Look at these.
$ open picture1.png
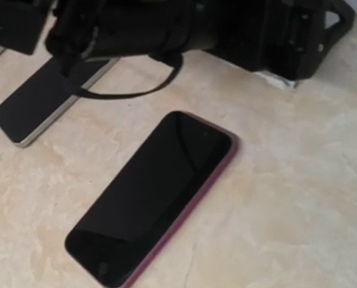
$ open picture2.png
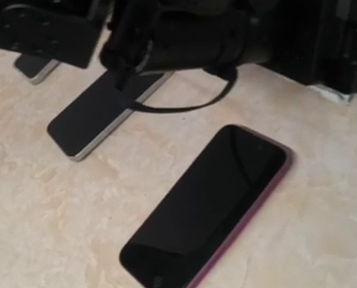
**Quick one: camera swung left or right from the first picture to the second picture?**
Left

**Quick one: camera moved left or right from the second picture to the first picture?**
Right

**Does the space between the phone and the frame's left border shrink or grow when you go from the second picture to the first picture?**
Shrink

